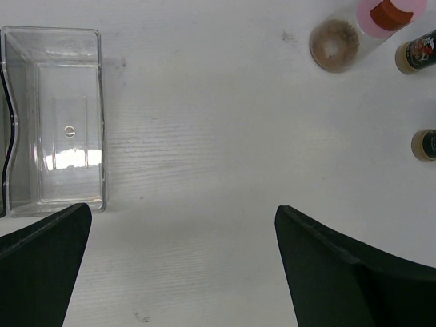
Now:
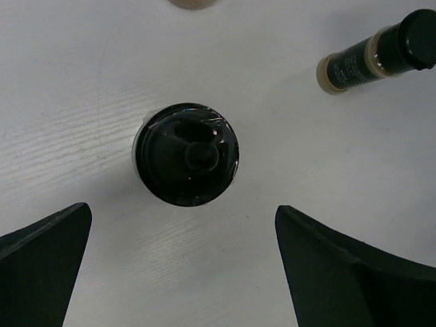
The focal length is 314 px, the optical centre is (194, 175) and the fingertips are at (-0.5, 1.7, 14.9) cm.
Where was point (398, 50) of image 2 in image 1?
out of view
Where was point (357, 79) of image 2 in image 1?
out of view
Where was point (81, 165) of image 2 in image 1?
[223, 163]
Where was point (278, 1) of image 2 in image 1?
[393, 81]
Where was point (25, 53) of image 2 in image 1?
[207, 73]
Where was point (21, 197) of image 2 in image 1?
[173, 176]
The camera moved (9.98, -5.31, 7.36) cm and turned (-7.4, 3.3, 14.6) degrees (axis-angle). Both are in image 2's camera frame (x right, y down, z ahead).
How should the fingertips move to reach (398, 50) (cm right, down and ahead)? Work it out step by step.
Match in image 1: out of view, so can't triangulate
Estimated depth ≈ 21.8 cm
Right of the camera ≈ 14.4 cm
Down from the camera ≈ -8.8 cm
From the fingertips = (right, down, depth) - fingertips = (14.4, -8.8, 21.8) - (-0.5, 1.7, 14.9) = (14.9, -10.5, 6.9) cm
Between the fingers? no
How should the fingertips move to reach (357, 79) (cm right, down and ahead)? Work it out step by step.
Match in image 1: out of view, so can't triangulate
Estimated depth ≈ 27.2 cm
Right of the camera ≈ 14.3 cm
Down from the camera ≈ -8.4 cm
From the fingertips = (right, down, depth) - fingertips = (14.3, -8.4, 27.2) - (-0.5, 1.7, 14.9) = (14.8, -10.1, 12.3) cm
Between the fingers? no
